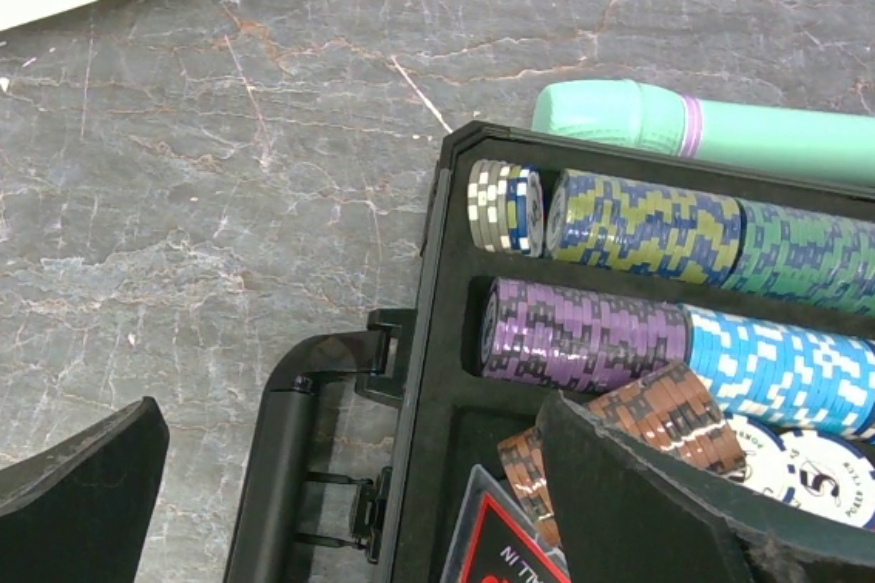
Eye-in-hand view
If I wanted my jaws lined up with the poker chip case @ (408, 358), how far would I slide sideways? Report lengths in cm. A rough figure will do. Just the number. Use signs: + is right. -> +2
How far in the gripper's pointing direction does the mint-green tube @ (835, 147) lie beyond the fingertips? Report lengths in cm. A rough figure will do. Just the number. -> 18
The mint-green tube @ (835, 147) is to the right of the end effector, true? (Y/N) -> Y.
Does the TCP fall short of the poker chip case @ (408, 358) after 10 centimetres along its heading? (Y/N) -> N.
